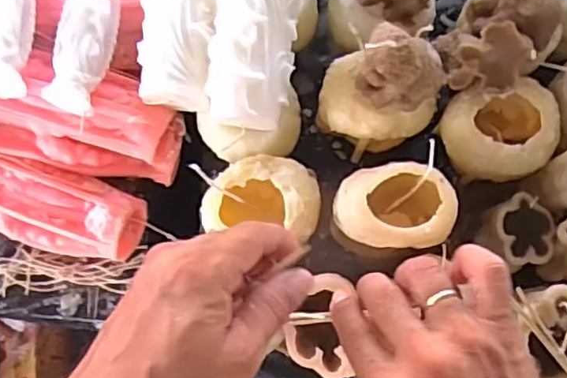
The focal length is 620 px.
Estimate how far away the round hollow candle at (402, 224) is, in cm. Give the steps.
Edges: (332, 205), (458, 205)
Actual size ≈ 9.0 cm
Apparent size = 458 - 332 = 126 px
Depth = focal length · actual size / apparent size = 620 · 9.0 / 126 = 44.3 cm
